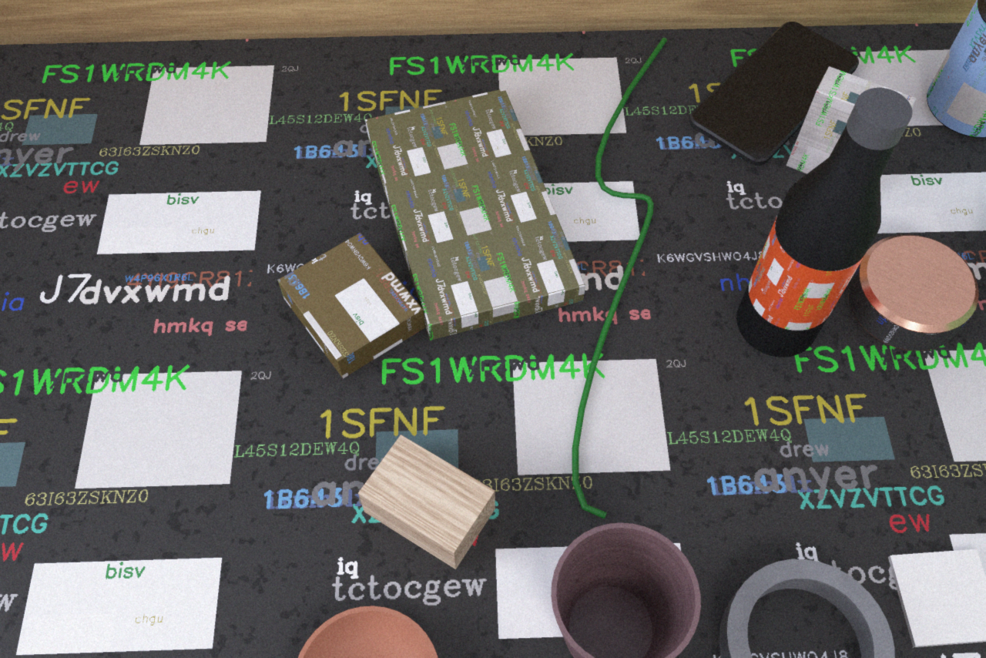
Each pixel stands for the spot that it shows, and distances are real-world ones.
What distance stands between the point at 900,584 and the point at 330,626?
0.364 metres

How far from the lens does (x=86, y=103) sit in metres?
0.839

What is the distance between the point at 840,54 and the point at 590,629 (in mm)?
549

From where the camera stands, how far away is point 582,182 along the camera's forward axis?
0.797 metres

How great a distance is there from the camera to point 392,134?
2.601 ft

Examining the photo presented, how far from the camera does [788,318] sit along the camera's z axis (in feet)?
2.205

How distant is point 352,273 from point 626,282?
20.7cm

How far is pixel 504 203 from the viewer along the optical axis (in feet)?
2.489

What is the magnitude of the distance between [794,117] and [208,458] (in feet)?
1.779

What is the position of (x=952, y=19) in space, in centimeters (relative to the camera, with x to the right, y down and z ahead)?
(44.5, -29.9, 94.9)

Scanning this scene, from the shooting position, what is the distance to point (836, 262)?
0.609 metres

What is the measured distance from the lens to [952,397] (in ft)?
2.303

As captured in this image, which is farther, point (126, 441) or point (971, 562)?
point (126, 441)

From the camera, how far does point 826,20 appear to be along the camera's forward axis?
3.097 ft

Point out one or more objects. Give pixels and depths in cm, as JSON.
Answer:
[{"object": "can", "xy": [913, 292], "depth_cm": 70.4}, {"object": "box", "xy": [472, 214], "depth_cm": 75.3}]

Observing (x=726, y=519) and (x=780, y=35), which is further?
(x=780, y=35)

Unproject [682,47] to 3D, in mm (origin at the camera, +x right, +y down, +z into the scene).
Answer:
(169, -251, 873)
